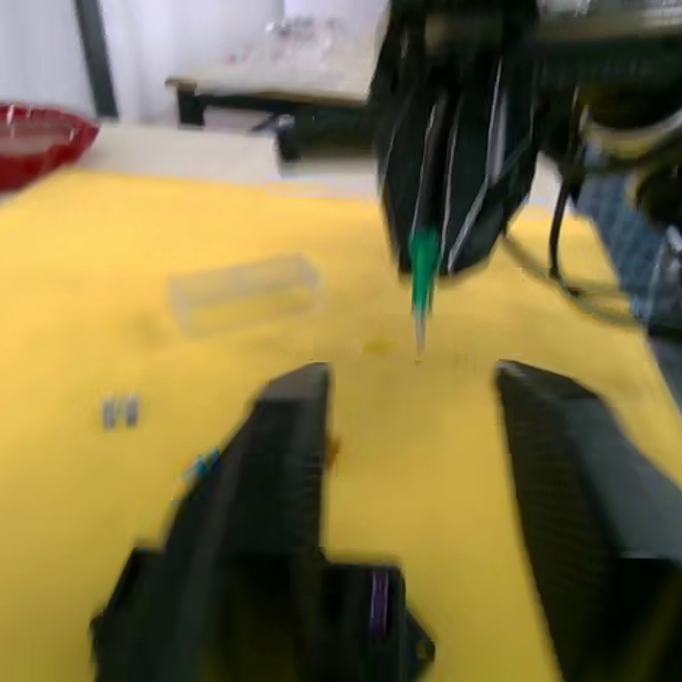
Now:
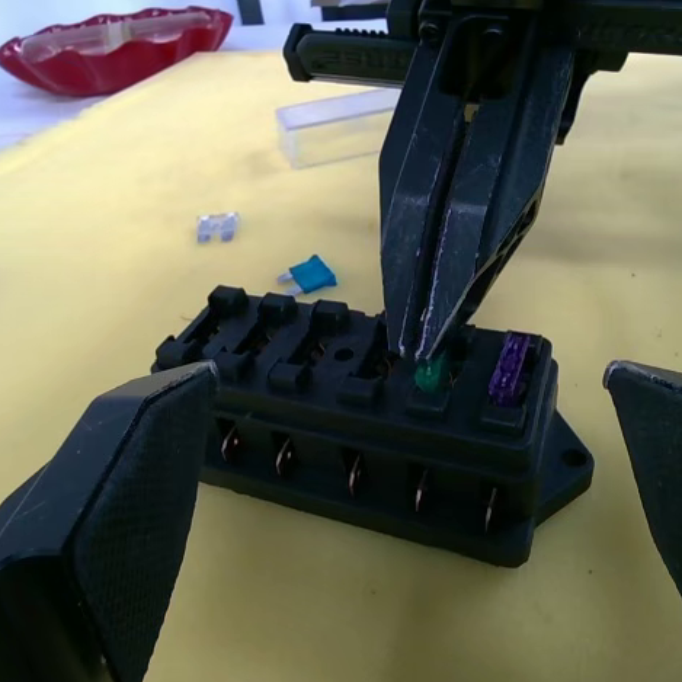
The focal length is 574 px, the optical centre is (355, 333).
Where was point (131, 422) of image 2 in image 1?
on the gripper
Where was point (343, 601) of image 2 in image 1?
out of view
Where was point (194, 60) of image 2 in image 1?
[60, 176]
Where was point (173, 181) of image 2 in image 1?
[65, 344]
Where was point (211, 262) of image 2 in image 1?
[121, 449]
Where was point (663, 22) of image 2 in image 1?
moved
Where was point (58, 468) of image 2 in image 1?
on the gripper
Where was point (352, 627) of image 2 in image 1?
out of view
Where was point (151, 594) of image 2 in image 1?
on the gripper
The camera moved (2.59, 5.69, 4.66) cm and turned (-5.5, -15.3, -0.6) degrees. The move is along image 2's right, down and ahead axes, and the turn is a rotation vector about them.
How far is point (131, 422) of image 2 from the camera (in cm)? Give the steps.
Match in image 1: it moves with the camera, so can't triangulate
Depth ≈ 7.1 cm
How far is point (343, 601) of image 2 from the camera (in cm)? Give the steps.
Match in image 1: out of view, so can't triangulate
Depth ≈ 12.0 cm
